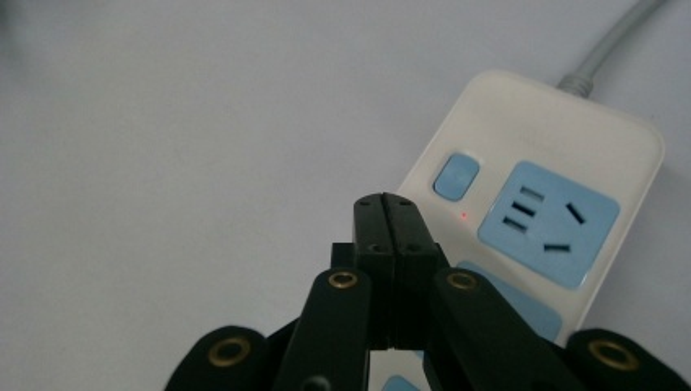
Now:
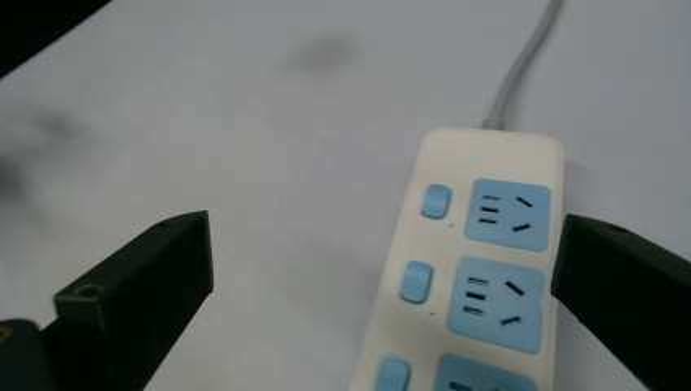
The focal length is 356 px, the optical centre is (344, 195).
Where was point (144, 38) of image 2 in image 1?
out of view
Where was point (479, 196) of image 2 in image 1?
[517, 186]
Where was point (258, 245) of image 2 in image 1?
[235, 159]
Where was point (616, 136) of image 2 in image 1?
out of view
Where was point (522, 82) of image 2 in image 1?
[643, 27]
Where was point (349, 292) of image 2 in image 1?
[320, 248]
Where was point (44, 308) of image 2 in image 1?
[8, 164]
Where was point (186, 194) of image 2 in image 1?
[173, 74]
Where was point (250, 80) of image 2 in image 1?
out of view
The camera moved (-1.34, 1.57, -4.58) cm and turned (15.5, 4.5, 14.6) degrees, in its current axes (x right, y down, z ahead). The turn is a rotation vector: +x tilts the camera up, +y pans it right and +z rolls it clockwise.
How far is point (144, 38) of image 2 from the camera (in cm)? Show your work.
In image 1: out of view, so can't triangulate
Depth ~ 42.3 cm
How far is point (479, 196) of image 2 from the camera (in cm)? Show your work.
In image 1: (517, 186)
Lens distortion: small
Corrected for the turn = (517, 186) rotated by (-15.5, -4.5, -14.6) degrees = (490, 242)
Disparity in y = 242 - 196 = 46 px
Pixels from centre = 242 - 195 = 47 px
Depth = (focal length * move down - pixels from centre * move ahead) / disparity = (356 * 1.57 - 47 * (-4.58)) / 46 = (558.92 - (-215.26)) / 46 = 774.18 / 46 = 16.8 cm
